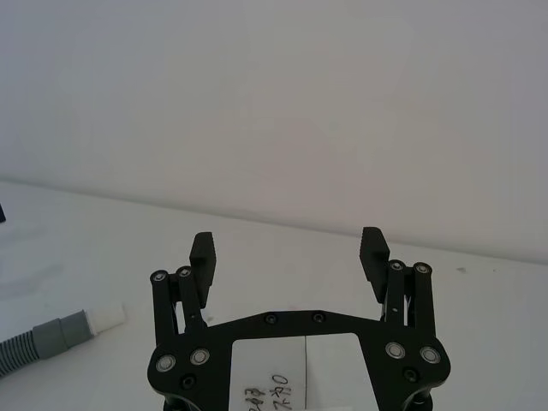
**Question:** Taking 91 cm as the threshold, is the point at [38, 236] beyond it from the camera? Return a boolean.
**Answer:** False

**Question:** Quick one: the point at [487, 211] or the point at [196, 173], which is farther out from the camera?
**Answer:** The point at [196, 173].

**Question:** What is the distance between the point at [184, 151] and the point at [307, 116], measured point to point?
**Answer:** 17.8 cm.

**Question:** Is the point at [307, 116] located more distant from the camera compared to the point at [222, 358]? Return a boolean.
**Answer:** True

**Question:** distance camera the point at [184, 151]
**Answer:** 46.2 cm.

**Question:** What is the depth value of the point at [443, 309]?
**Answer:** 33.7 cm.

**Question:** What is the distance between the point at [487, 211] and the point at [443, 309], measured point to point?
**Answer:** 14.1 cm.

